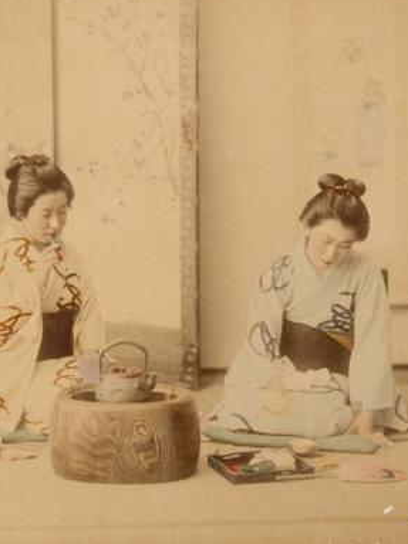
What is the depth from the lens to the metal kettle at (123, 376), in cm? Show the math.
Edges: (125, 340), (125, 402)
True span parallel to the image plane ≈ 18.4 cm
Apparent span = 402 - 340 = 62 px
Focal length ≈ 1120 px
Depth = focal length · true span / apparent span = 1120 · 18.4 / 62 = 332.4 cm
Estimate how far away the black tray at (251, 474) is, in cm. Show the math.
Edges: (212, 469), (308, 463)
True span parallel to the image plane ≈ 28.3 cm
Apparent span = √((308 - 212)² + (469 - 463)²) = 96 px
Depth = focal length · true span / apparent span = 1120 · 28.3 / 96 = 330.2 cm
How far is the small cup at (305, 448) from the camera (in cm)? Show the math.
Edges: (290, 447), (316, 447)
True span parallel to the image plane ≈ 8.1 cm
Apparent span = 316 - 290 = 26 px
Depth = focal length · true span / apparent span = 1120 · 8.1 / 26 = 348.9 cm
